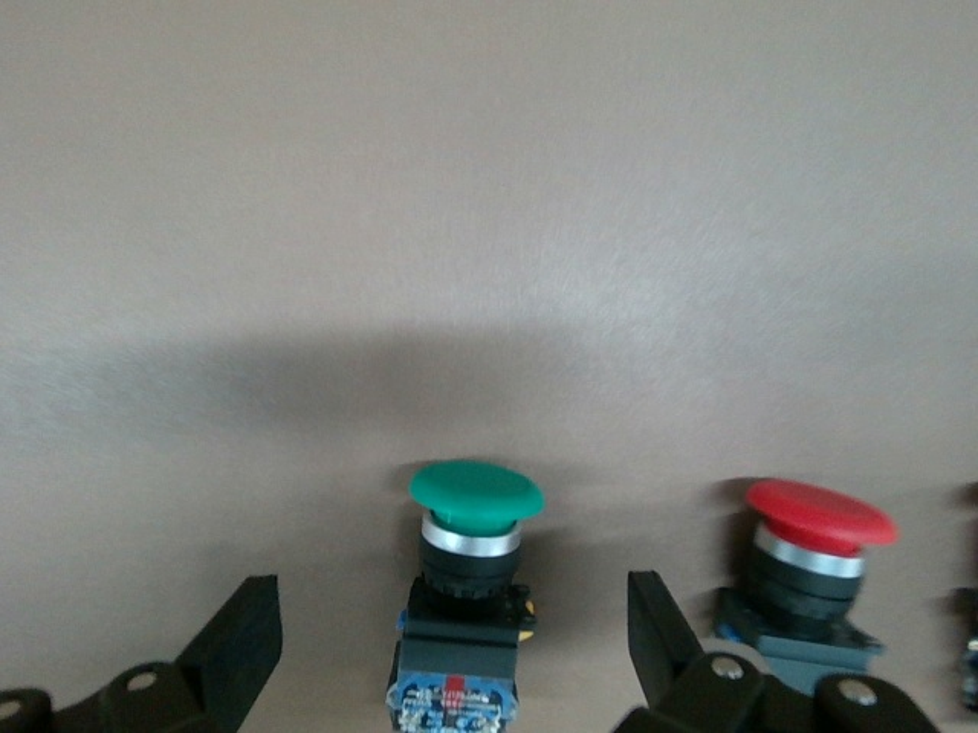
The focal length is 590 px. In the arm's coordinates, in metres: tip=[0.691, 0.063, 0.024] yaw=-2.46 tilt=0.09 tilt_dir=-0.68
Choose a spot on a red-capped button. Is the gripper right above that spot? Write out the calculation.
Red-capped button: pixel (818, 519)
Where the gripper would land: (453, 584)
Gap right in the image ~ 0.100 m
Gap up in the image ~ 0.018 m
Image right, in the arm's axes = (cos(yaw), sin(yaw)) = (cos(-2.46), sin(-2.46)) = (-0.777, -0.630)
Image up, in the arm's axes = (-sin(yaw), cos(yaw)) = (0.630, -0.777)
Move = gap right * image right + gap up * image up = 0.100 * (-0.777, -0.630) + 0.018 * (0.630, -0.777) = (-0.066, -0.077) m
Target = tip + move = (0.691, 0.063) + (-0.066, -0.077) = (0.625, -0.014) m
Length of the move = sqrt((-0.066)**2 + (-0.077)**2) = 0.101 m
Lined up (within 0.02 m)? 0.101 >= 0.02, so no
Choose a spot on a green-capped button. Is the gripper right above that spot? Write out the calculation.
Green-capped button: pixel (476, 492)
Where the gripper would land: (453, 584)
Gap right in the image ~ 0.007 m
Gap up in the image ~ 0.026 m
Image right, in the arm's axes = (cos(yaw), sin(yaw)) = (cos(-2.46), sin(-2.46)) = (-0.777, -0.630)
Image up, in the arm's axes = (-sin(yaw), cos(yaw)) = (0.630, -0.777)
Move = gap right * image right + gap up * image up = 0.007 * (-0.777, -0.630) + 0.026 * (0.630, -0.777) = (0.011, -0.025) m
Target = tip + move = (0.691, 0.063) + (0.011, -0.025) = (0.702, 0.038) m
Length of the move = sqrt(0.011**2 + (-0.025)**2) = 0.027 m
Lined up (within 0.02 m)? 0.027 >= 0.02, so no
